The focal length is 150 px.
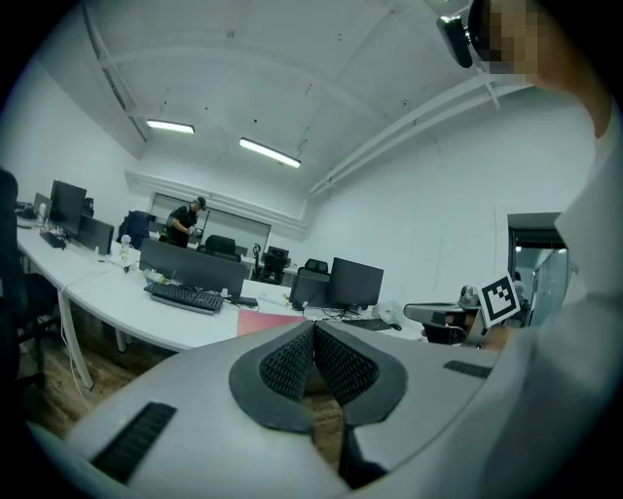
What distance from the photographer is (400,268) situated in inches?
56.27

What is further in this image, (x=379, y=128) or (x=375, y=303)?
(x=379, y=128)

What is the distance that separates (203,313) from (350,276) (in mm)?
1045

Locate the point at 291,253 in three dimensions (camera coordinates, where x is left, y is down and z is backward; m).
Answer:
(0.590, 0.141, -4.173)

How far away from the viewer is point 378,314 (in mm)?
1185

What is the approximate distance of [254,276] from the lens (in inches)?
100.33

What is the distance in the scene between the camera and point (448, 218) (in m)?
1.060

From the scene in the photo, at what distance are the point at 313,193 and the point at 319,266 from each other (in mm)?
2315

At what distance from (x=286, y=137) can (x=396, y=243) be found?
285.7cm

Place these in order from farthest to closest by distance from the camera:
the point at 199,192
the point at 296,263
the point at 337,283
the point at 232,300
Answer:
the point at 296,263, the point at 199,192, the point at 337,283, the point at 232,300

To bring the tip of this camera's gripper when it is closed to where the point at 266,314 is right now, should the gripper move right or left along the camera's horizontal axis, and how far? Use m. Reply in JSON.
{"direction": "left", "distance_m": 0.298}

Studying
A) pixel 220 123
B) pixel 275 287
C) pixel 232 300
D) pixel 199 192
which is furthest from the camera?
pixel 199 192

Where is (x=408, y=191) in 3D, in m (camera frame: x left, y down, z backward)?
(-1.163, -0.696, -1.528)

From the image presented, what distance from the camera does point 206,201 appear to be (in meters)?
3.244

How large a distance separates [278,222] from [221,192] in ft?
5.535

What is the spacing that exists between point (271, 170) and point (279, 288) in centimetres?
339.5

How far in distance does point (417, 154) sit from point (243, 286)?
2.537 m

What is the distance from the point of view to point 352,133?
7.079 ft

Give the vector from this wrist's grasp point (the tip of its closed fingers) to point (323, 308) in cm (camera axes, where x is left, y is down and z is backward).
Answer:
(-9.2, 46.6, -111.6)

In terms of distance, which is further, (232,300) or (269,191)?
(269,191)

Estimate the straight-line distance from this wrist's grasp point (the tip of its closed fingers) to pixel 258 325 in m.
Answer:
0.756

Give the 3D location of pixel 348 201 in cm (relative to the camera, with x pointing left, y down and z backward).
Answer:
(-70.3, -91.2, -268.7)

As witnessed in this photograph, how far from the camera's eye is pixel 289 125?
2.249 m

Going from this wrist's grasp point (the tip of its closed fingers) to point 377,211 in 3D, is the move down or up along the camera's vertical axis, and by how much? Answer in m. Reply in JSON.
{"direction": "up", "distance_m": 0.580}

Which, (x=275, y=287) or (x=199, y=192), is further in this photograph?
(x=199, y=192)

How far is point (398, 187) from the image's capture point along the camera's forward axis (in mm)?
1678

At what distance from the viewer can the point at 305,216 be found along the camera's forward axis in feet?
13.376
